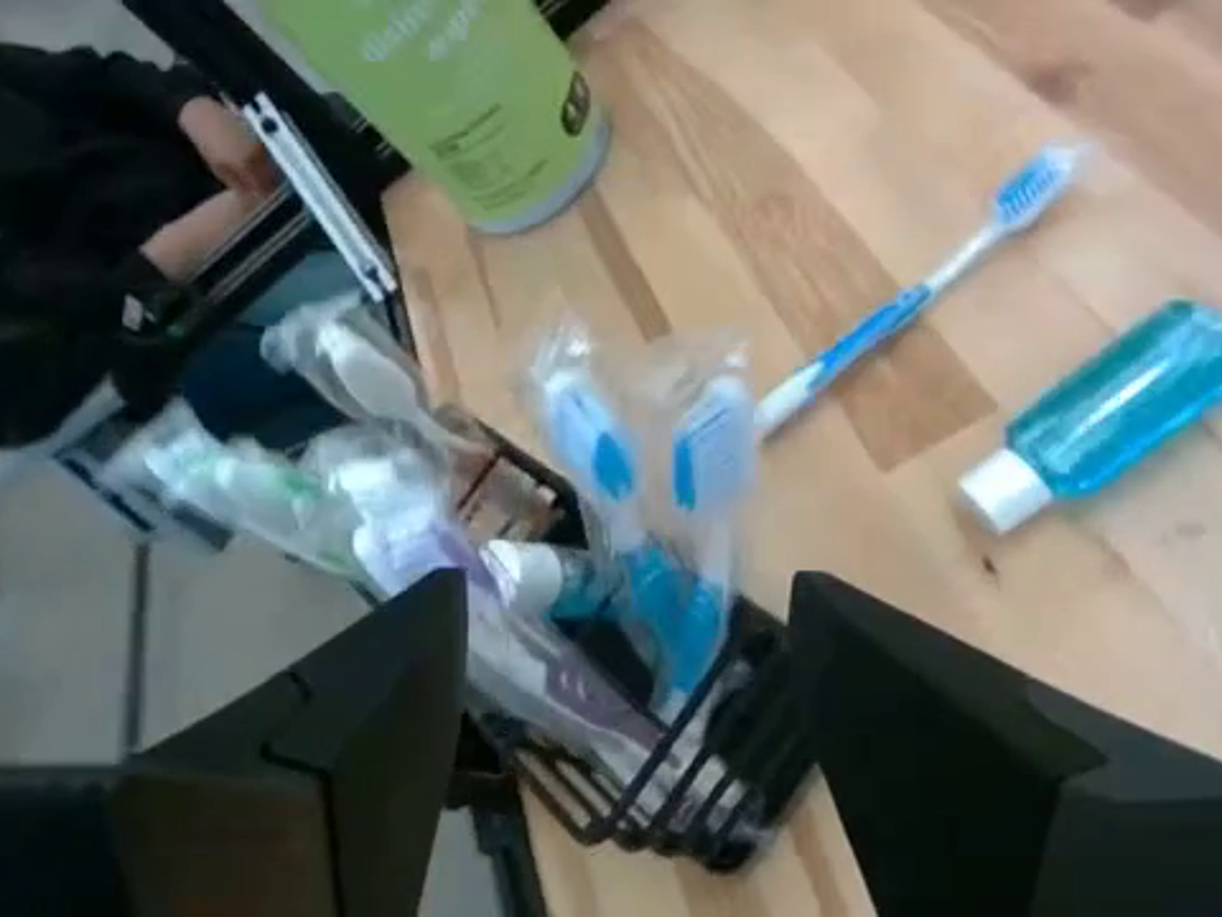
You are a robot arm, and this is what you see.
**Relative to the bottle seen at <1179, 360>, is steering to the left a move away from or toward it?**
away from

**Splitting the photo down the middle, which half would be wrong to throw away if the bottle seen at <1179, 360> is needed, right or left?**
right

